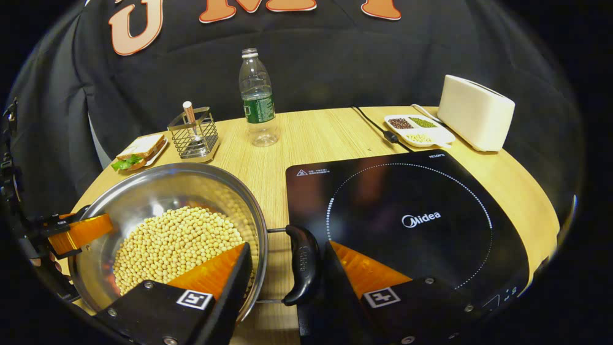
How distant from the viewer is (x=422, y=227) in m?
0.17

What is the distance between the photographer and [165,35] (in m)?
0.31

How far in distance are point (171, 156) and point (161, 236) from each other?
0.26m

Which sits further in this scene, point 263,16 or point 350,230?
point 263,16

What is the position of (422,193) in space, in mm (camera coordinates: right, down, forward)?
(139, 30, 202)

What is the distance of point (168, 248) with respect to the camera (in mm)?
176

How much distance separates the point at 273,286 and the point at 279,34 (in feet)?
1.99

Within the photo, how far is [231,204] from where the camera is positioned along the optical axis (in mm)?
204

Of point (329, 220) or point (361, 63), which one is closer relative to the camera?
point (329, 220)

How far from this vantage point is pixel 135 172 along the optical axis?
0.33 metres

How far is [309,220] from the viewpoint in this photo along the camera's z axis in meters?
0.19

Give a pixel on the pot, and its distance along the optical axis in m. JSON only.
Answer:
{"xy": [171, 224], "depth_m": 0.204}

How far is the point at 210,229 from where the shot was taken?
20.4 cm

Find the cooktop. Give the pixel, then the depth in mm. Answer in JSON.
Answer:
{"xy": [412, 212], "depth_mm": 182}

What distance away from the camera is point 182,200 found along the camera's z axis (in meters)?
0.23

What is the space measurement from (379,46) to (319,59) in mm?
207

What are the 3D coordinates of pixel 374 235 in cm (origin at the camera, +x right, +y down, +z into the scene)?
(6.5, 6.7, 16.7)

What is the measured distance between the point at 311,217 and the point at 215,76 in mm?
522

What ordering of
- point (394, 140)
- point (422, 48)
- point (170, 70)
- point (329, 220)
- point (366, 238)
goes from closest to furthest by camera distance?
point (366, 238), point (329, 220), point (394, 140), point (170, 70), point (422, 48)
